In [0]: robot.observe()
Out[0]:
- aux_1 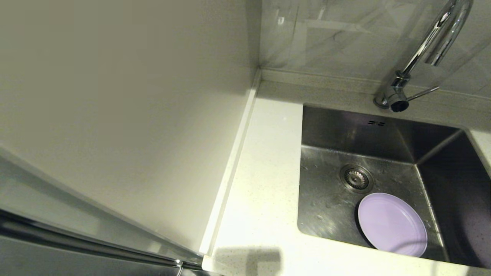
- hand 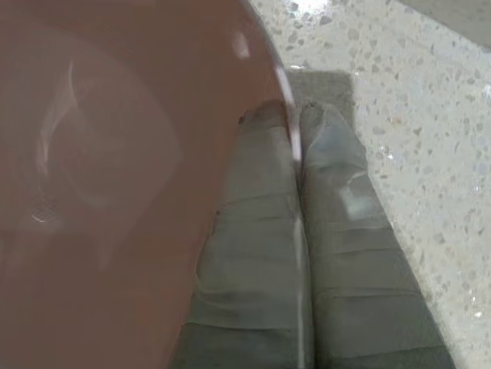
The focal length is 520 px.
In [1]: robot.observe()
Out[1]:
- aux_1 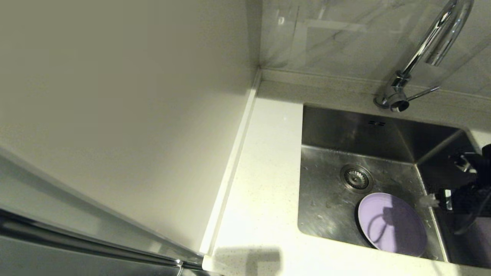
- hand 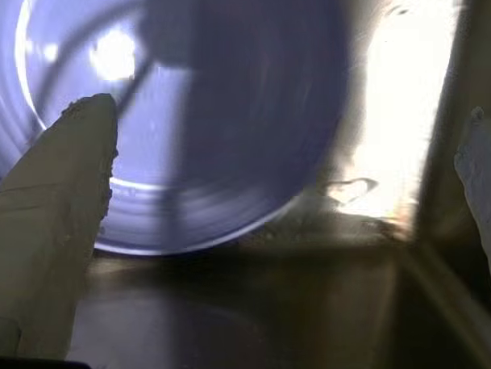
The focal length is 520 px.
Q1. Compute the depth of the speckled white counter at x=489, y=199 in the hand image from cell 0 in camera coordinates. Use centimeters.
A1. Its depth is about 23.8 cm.

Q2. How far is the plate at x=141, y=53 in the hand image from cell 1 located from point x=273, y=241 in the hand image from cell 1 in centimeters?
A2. 12.8 cm

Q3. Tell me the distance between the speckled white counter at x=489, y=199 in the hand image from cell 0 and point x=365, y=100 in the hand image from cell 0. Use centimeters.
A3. 7.3 cm or so.

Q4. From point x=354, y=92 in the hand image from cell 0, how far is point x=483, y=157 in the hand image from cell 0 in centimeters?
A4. Close to 6.7 cm.

